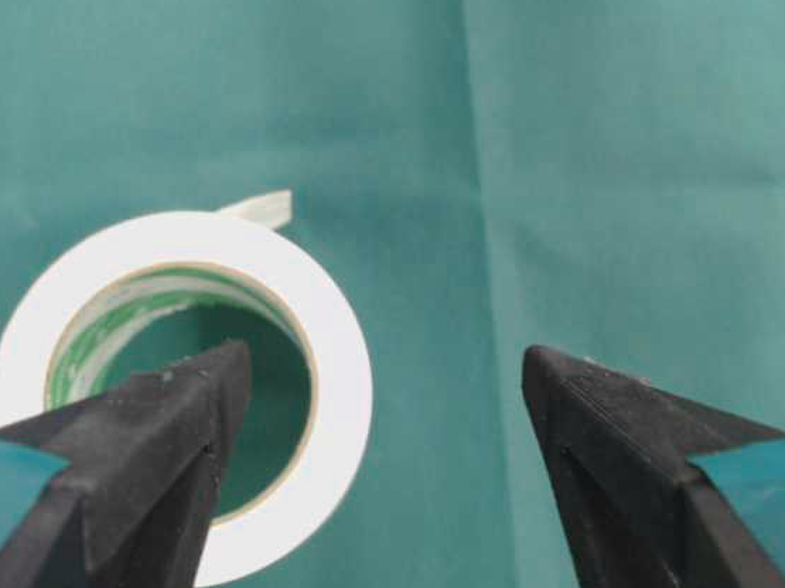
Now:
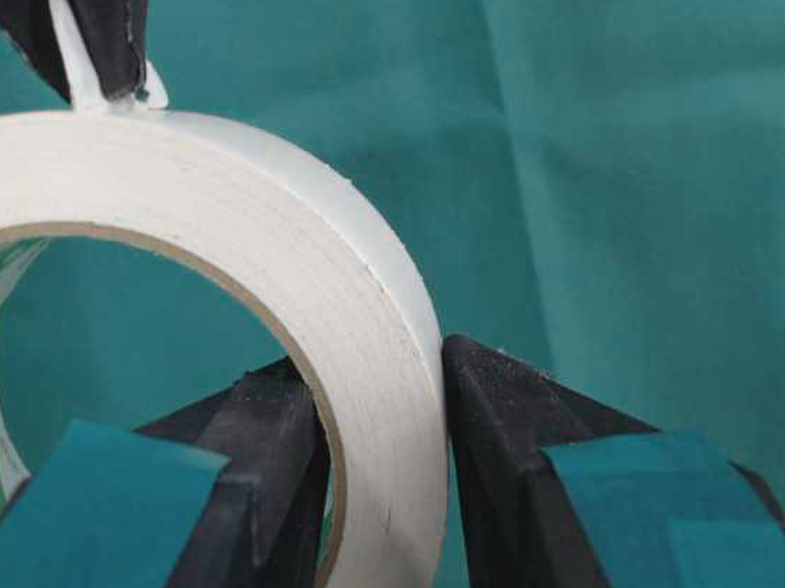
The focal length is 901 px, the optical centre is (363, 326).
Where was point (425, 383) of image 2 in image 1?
moved
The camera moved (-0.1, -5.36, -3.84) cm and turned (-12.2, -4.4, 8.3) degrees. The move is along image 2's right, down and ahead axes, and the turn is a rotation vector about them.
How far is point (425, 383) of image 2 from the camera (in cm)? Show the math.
Same point in image 1: it moved, so can't triangulate
Depth by eye ≈ 12.3 cm
